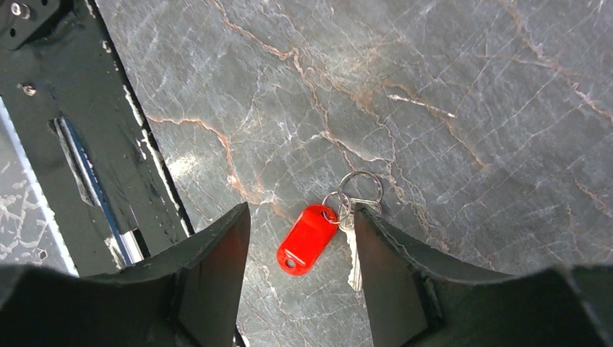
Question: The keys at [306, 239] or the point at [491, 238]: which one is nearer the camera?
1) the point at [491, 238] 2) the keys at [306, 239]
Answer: 1) the point at [491, 238]

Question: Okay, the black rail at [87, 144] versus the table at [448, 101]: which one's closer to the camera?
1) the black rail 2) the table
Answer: 2) the table

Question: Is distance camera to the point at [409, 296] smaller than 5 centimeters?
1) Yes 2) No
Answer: 2) No

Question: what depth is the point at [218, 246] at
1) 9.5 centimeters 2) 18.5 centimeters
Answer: 1) 9.5 centimeters

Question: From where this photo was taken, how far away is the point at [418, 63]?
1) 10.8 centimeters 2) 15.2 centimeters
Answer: 2) 15.2 centimeters

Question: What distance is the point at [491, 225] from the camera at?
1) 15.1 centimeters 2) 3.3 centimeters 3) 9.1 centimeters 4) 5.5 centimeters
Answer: 1) 15.1 centimeters

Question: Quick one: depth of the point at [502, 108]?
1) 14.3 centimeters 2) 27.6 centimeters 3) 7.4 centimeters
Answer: 1) 14.3 centimeters

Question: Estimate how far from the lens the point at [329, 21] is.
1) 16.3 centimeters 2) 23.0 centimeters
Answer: 1) 16.3 centimeters

